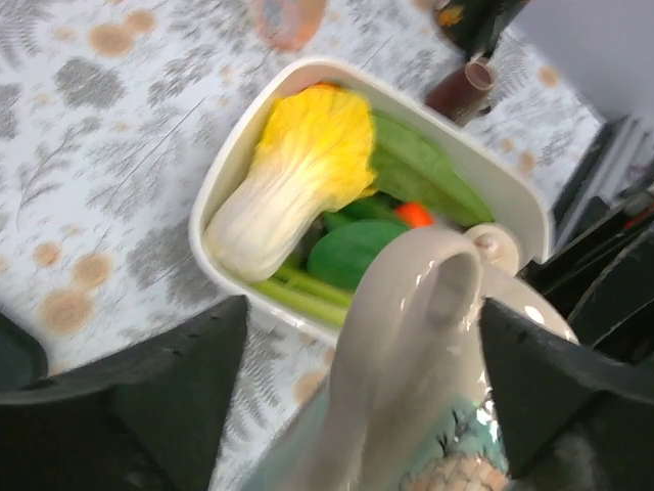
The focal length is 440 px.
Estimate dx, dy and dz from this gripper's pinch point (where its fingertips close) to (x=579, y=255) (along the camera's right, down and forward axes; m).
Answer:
(0.108, -0.016, 0.048)

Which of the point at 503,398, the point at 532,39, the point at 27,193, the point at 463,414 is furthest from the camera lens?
the point at 532,39

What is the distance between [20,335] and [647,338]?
1.438 feet

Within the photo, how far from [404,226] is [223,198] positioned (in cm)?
16.9

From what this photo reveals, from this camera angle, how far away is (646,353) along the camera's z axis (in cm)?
16.6

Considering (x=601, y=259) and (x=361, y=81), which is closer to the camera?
(x=601, y=259)

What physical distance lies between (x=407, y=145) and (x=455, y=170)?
76mm

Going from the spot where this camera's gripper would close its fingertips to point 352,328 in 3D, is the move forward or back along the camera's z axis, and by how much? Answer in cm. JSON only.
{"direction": "back", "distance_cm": 2.1}

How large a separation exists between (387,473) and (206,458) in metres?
0.059

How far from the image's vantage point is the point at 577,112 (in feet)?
2.244

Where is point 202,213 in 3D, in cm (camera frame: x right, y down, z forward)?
(-10.3, -2.7, 38.2)

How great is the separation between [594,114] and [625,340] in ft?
2.172

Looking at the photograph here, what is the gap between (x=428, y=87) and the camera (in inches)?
23.74

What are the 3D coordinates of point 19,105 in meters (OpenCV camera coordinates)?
(-0.291, -0.133, 0.445)

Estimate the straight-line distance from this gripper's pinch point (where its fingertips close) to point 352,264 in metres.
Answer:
0.258

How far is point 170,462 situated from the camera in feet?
0.313

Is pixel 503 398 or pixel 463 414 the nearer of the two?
pixel 503 398

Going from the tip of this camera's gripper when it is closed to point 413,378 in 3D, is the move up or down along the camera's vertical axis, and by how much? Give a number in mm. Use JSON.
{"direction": "down", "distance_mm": 26}

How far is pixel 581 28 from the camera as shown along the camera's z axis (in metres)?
0.683

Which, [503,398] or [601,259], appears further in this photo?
[601,259]

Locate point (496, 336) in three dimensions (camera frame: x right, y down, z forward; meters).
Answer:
(0.050, 0.027, 0.124)

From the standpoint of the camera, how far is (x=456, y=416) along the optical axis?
141mm

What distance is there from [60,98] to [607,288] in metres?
0.501

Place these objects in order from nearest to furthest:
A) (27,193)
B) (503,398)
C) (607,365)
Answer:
(607,365), (503,398), (27,193)

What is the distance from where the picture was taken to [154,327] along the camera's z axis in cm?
42.3

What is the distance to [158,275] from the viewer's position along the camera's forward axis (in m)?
0.436

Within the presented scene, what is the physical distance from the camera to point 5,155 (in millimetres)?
429
